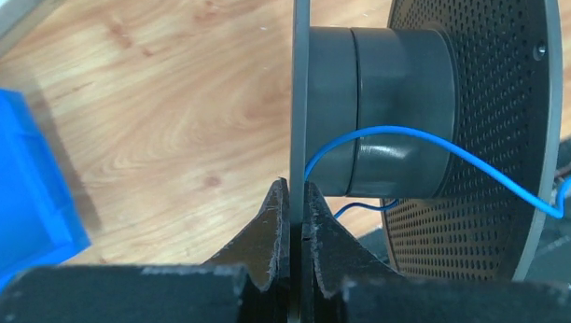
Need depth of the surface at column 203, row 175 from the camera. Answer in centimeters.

40.7 cm

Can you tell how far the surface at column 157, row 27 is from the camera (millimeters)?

393 mm

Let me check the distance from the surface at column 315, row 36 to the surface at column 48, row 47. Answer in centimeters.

32.8 cm

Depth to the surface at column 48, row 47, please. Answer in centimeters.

38.6 cm

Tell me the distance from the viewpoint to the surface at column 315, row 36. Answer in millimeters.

168 mm

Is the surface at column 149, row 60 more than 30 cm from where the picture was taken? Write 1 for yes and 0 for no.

1

